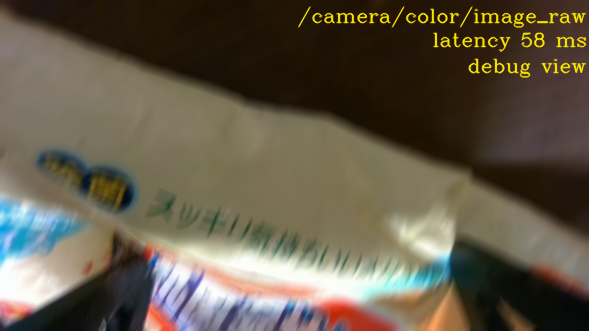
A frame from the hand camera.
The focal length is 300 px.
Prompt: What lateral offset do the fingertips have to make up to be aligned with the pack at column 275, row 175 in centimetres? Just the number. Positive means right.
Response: -0.4

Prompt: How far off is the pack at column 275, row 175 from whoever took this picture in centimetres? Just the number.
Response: 7.9

